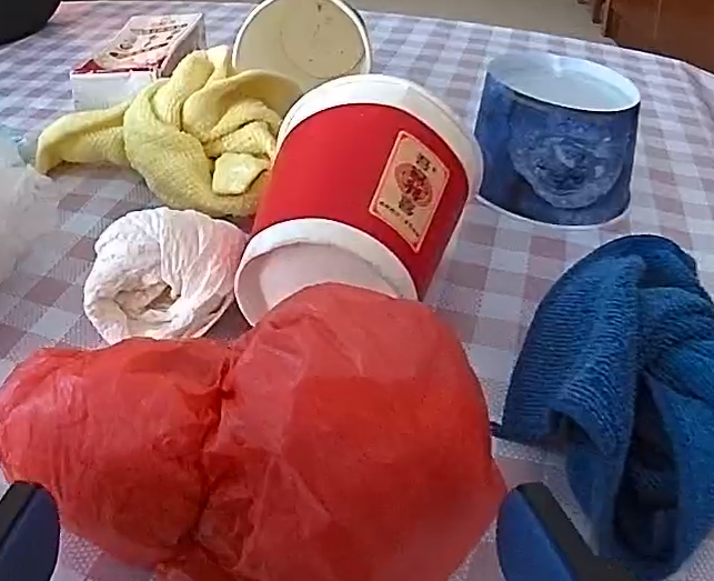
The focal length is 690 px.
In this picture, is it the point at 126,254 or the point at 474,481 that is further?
the point at 126,254

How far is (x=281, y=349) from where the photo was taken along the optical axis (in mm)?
125

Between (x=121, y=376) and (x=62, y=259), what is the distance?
0.476ft

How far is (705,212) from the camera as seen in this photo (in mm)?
298

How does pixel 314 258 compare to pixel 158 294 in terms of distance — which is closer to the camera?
pixel 314 258

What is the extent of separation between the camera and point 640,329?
0.169 metres

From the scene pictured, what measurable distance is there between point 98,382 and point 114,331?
0.084m

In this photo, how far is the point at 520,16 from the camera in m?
2.193

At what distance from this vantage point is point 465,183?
0.759 ft

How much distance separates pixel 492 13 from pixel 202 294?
2.263 metres

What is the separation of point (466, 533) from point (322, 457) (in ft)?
0.125

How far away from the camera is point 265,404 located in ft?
0.393

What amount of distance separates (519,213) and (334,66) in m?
0.119

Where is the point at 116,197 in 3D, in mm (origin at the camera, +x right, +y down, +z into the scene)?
(-108, -43, 292)

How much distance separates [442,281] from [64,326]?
0.136m

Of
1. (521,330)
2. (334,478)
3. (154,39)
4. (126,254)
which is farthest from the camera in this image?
(154,39)

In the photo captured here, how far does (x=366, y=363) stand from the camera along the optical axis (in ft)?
0.399

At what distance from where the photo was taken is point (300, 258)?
0.192 m

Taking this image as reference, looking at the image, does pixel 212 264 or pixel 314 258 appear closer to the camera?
pixel 314 258

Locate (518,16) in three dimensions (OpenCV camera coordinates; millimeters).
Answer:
(576, -945, 2193)

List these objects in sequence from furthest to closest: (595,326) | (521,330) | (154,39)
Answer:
(154,39), (521,330), (595,326)

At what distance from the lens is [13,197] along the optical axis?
0.215 m

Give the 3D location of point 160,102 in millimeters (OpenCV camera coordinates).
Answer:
(-81, -79, 269)
